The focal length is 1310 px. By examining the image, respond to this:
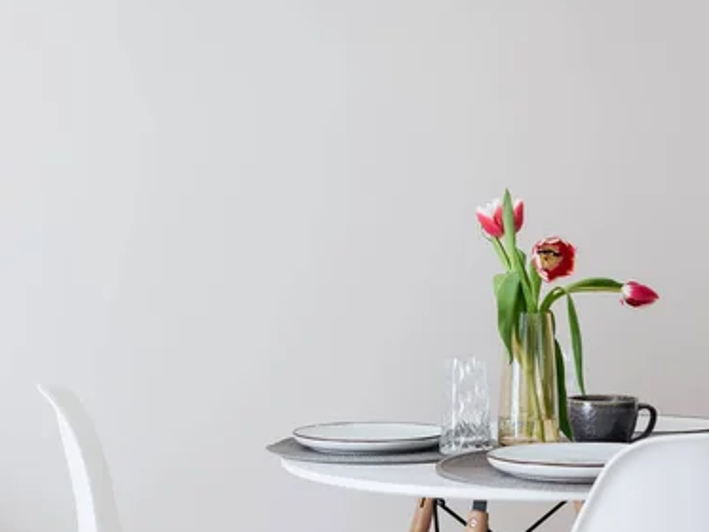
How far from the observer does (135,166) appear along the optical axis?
2878mm

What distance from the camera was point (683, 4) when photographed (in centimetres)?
317

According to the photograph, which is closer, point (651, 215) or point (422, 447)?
point (422, 447)

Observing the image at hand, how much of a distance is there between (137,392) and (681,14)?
158 cm

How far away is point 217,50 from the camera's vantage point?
2920mm

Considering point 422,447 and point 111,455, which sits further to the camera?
point 111,455

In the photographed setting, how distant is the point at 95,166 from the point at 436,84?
0.79 metres

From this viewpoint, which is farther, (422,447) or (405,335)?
(405,335)

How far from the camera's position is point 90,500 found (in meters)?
2.04

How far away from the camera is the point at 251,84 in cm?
293

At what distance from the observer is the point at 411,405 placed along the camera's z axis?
117 inches

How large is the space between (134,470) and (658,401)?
1243mm

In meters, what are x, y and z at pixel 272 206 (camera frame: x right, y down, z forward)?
(-0.18, -0.13, 2.93)

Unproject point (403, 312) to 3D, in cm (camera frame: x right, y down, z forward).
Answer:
(11, 11, 298)

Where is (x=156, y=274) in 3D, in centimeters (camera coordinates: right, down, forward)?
(-43, 2, 288)

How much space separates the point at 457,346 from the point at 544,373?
36.1 inches

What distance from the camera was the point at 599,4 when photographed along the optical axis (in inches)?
123

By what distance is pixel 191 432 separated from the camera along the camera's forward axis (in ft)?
9.43

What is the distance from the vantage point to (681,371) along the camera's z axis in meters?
3.13

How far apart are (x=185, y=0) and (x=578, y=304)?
44.7 inches

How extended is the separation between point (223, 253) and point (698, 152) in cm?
119
